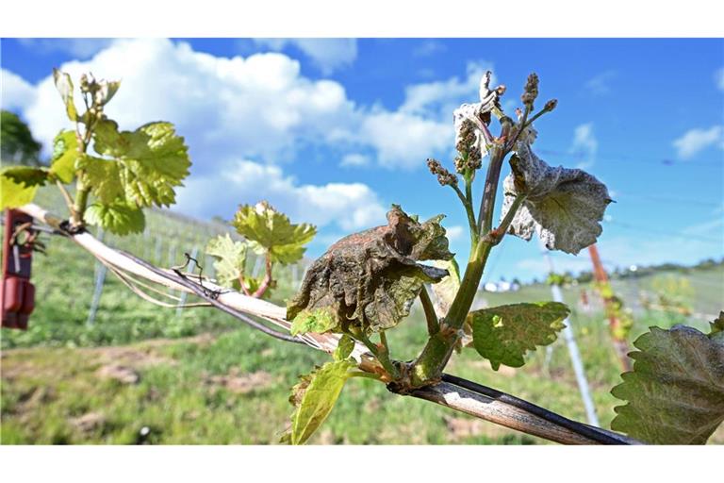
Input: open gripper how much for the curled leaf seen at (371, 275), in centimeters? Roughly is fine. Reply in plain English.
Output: The estimated width of the curled leaf seen at (371, 275) is 4 centimeters.
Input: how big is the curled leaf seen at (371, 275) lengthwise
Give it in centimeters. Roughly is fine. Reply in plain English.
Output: In the real world, the longest dimension of the curled leaf seen at (371, 275) is about 7 centimeters.
